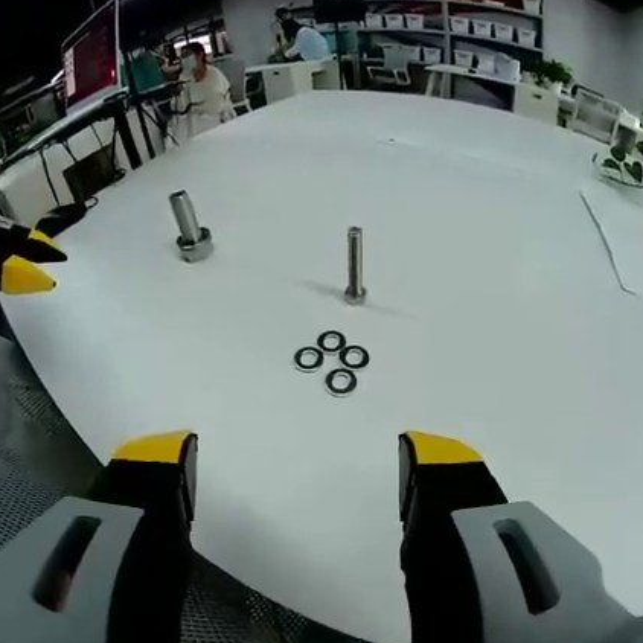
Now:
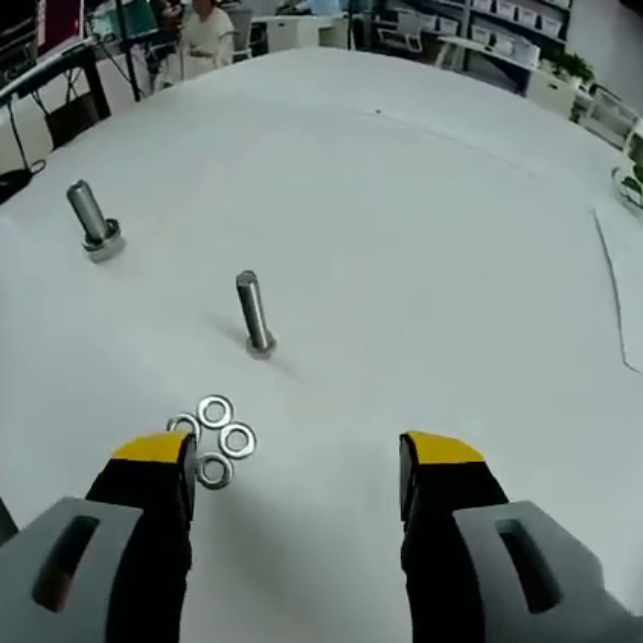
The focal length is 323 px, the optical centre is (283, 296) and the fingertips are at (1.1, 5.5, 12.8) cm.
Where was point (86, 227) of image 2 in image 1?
[182, 231]
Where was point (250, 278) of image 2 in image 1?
[357, 230]
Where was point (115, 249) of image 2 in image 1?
[207, 250]
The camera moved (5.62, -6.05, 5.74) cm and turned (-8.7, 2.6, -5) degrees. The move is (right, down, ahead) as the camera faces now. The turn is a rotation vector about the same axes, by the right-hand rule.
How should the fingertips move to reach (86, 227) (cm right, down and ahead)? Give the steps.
In image 1: (182, 231)
Lens distortion: too large to triangulate
Estimated depth: about 21.8 cm
Right of the camera: about -15.8 cm
Down from the camera: about -5.5 cm
Offset = (right, down, depth) - fingertips = (-15.8, -5.5, 21.8) - (1.1, 5.5, 12.8) = (-16.9, -11.0, 9.0) cm
Would the fingertips close on that exact spot? no
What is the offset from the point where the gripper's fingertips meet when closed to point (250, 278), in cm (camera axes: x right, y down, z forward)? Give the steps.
In image 1: (357, 230)
Lens distortion: small
Corrected for the turn = (357, 230) rotated by (8.7, -2.6, 5) degrees = (352, 184)
Disparity in x = 352 - 250 = 102 px
Pixels from centre = 352 - 283 = 69 px
Depth = (focal length * move right - pixels from centre * move ahead) / disparity = (323 * 5.62 - 69 * 5.74) / 102 = (1815.26 - 396.06) / 102 = 1419.2 / 102 = 13.9 cm
Right of the camera = (x - centre x) * depth / focal length = (250 - 283) * 13.9 / 323 = -1.4 cm
Down from the camera = (y - centre y) * depth / focal length = (278 - 296) * 13.9 / 323 = -0.8 cm
Offset = (right, down, depth) - fingertips = (-1.4, -0.8, 13.9) - (1.1, 5.5, 12.8) = (-2.5, -6.3, 1.1) cm
Would the fingertips close on that exact spot? no
